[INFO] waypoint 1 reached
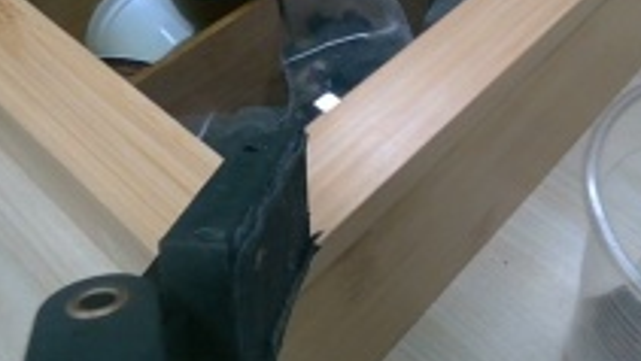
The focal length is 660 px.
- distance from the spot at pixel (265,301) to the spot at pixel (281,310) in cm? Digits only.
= 0.7
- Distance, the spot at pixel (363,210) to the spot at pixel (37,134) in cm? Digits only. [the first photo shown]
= 7.6
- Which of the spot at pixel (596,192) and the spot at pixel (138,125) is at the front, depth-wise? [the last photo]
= spot at pixel (596,192)
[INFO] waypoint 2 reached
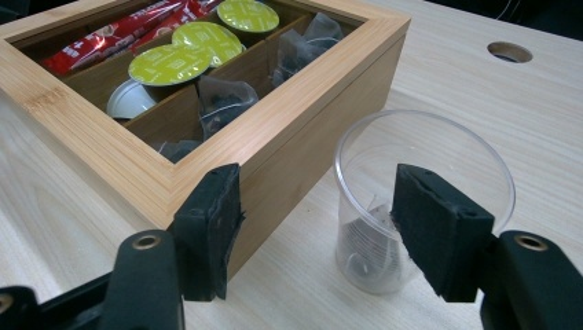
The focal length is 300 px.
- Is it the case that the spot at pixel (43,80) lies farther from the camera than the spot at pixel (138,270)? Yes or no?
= yes
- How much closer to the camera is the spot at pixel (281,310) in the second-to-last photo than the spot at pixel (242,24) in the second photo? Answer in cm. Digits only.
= 15.9
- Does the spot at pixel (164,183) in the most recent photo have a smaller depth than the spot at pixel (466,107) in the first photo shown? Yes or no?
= yes
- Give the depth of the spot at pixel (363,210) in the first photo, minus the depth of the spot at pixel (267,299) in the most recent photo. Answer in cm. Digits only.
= -3.8
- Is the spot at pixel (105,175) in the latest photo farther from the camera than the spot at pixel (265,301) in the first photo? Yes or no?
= yes
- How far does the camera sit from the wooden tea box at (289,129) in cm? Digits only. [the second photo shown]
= 15.3
